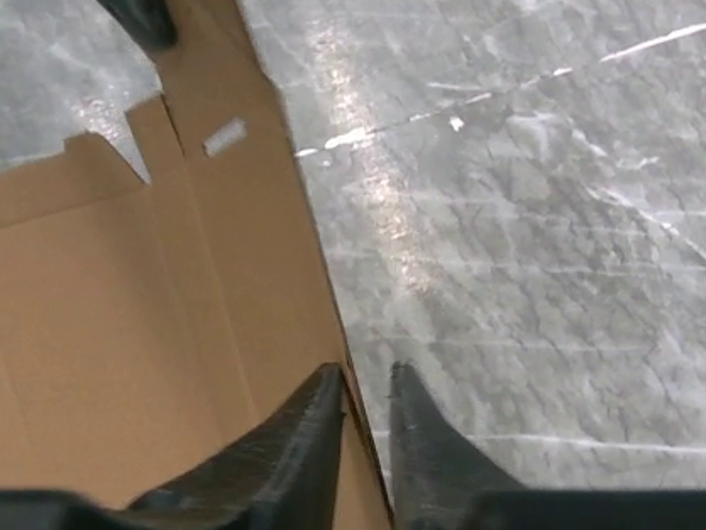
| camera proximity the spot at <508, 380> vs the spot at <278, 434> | The spot at <278, 434> |
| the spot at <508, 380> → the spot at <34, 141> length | 24 centimeters |
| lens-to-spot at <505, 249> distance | 29 centimeters |
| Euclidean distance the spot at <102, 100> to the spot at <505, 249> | 19 centimeters |
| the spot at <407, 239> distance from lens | 29 centimeters |
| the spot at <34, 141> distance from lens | 31 centimeters |
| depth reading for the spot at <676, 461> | 27 centimeters |
